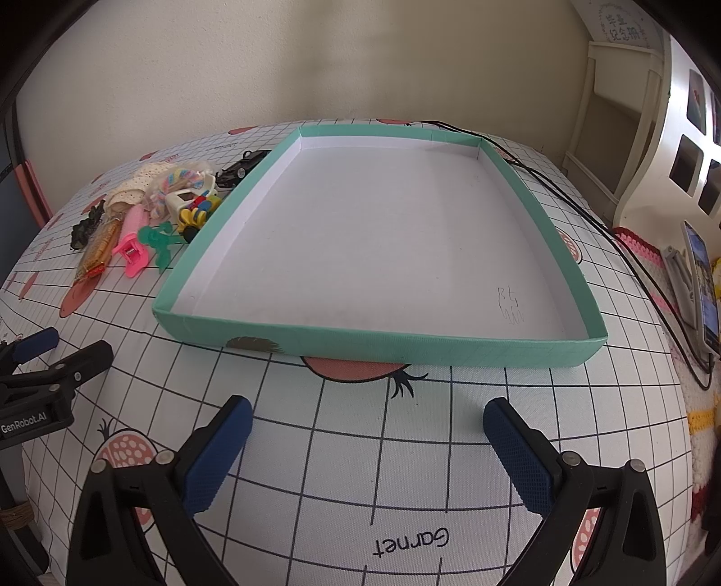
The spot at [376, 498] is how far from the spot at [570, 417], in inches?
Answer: roughly 4.4 in
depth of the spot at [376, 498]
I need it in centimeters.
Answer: 9.8 cm from the camera.
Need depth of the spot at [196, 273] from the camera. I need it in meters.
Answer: 0.162 m or so.
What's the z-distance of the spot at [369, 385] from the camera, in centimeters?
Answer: Around 13.1 cm.
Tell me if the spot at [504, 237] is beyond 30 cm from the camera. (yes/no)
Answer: no
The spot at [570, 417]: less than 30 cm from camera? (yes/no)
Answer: yes
